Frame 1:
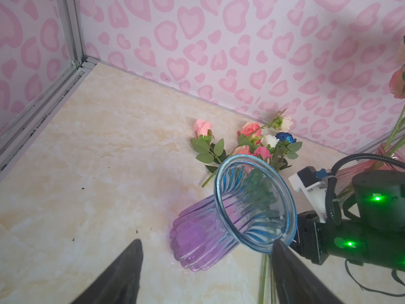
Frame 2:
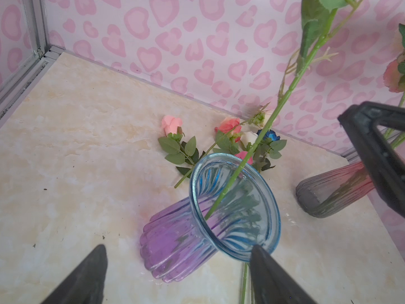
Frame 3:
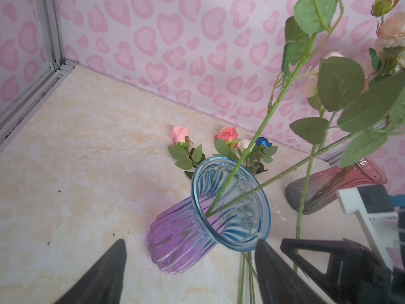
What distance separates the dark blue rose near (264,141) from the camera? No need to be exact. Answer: 612 mm
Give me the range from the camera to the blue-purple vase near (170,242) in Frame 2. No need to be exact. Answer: 242 mm
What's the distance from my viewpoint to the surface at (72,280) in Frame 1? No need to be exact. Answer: 257 mm
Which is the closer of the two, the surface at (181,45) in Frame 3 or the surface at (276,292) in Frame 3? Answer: the surface at (276,292) in Frame 3
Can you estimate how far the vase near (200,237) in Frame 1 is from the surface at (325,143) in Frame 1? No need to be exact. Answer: 803 mm
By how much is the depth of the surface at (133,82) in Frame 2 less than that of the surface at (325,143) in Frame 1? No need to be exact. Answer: 242 mm
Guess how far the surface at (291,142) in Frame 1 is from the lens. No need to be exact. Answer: 571 mm
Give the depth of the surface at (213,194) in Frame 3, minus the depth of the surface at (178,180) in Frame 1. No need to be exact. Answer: -172 mm
